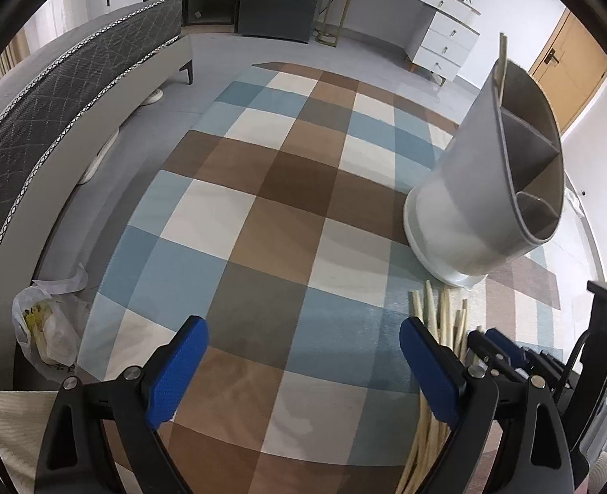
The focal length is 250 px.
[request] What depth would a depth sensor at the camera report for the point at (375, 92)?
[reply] 34.4 cm
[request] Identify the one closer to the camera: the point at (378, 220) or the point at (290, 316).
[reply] the point at (290, 316)
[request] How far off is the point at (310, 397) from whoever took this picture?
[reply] 14.9 cm
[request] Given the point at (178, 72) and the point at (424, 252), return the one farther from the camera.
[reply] the point at (178, 72)
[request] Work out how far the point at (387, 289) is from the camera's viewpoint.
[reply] 19.4 cm
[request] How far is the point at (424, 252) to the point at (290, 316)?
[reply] 12.1 cm
